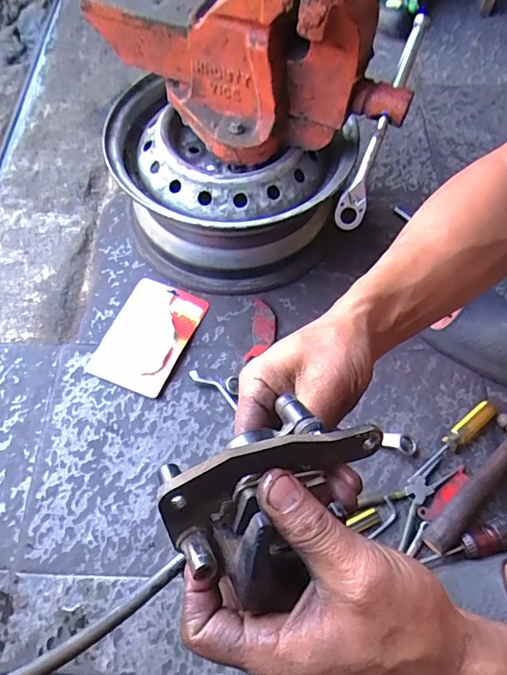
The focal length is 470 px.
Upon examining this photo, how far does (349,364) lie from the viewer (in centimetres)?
29.6

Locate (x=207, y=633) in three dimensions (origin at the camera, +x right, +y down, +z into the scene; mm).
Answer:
(-21, 136, 210)

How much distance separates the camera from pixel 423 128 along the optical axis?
2.948 feet

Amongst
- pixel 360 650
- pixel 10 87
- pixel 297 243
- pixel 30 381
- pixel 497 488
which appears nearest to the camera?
pixel 360 650

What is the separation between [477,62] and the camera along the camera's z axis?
3.264 ft

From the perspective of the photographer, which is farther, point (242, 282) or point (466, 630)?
point (242, 282)

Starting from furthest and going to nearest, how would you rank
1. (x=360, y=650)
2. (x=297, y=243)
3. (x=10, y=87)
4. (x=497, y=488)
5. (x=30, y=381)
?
(x=10, y=87) > (x=297, y=243) > (x=30, y=381) > (x=497, y=488) > (x=360, y=650)

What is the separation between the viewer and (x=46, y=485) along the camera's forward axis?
1.874ft

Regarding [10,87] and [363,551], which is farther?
[10,87]

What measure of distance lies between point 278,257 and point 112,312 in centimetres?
26.0

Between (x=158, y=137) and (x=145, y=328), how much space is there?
275 millimetres

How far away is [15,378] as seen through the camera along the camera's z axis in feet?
2.099

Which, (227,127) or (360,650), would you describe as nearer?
(360,650)

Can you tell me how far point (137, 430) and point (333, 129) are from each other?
0.463 meters

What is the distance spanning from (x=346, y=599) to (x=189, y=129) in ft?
2.059

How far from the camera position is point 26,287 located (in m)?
0.720

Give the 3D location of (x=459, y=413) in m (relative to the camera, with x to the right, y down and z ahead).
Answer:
(0.274, 0.102, 0.630)

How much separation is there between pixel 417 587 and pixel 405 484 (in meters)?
0.402

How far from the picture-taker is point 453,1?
107.6cm

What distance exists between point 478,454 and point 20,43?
4.096ft

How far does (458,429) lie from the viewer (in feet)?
1.990

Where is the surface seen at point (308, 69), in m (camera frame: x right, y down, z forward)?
(0.065, -0.316, 0.565)

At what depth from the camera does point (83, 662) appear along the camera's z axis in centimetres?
48.7
